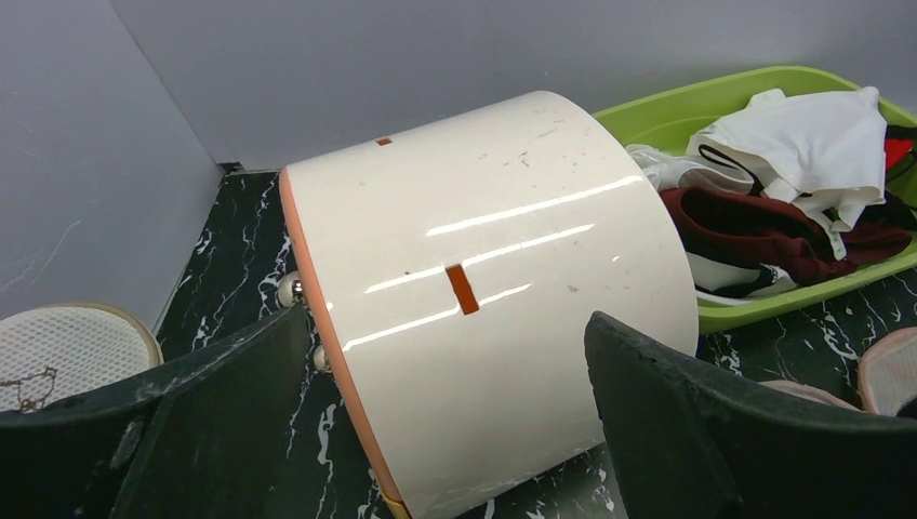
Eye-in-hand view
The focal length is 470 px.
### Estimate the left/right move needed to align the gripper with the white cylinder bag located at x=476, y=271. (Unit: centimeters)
Right: 1.3 cm.

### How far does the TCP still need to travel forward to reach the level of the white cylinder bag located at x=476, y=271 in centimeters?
4.7 cm.

